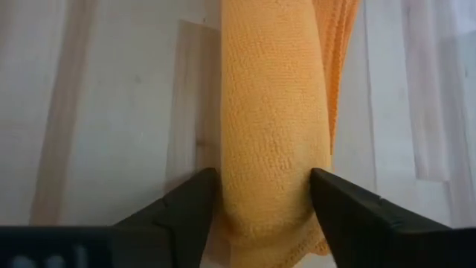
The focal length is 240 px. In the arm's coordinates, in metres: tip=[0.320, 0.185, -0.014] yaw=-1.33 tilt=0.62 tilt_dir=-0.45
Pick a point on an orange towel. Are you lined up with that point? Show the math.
Orange towel: at (280, 101)
Going straight down, the gripper lands at: (262, 176)
Offset right in the picture ≈ -0.001 m
Offset up in the picture ≈ 0.030 m
Picture right, in the arm's axes = (cos(yaw), sin(yaw)) = (cos(-1.33), sin(-1.33)) = (0.238, -0.971)
Picture up, in the arm's axes = (-sin(yaw), cos(yaw)) = (0.971, 0.238)
Move = offset right × picture right + offset up × picture up = -0.001 × (0.238, -0.971) + 0.030 × (0.971, 0.238) = (0.029, 0.008) m
Target = tip + move = (0.320, 0.185) + (0.029, 0.008) = (0.349, 0.193) m
Length of the move = √(0.029² + 0.008²) = 0.030 m
Lined up (within 0.02 m)? 0.030 ≥ 0.02, so no
